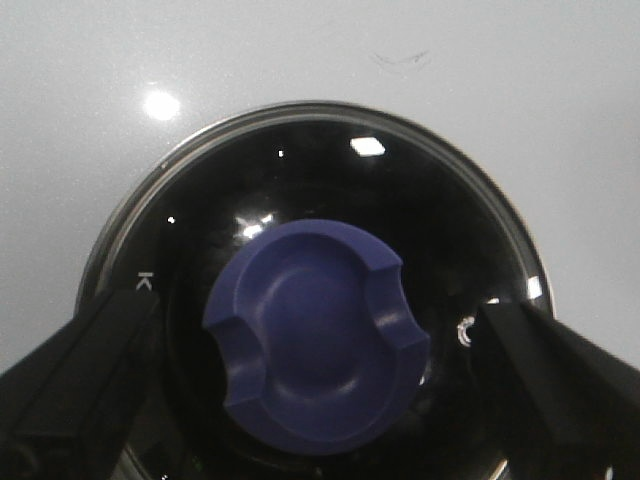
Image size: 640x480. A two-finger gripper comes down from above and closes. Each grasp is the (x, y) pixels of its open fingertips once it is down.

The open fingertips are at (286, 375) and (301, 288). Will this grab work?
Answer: No

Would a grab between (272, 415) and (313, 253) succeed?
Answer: No

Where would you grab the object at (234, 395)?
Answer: [[202, 402], [424, 271]]

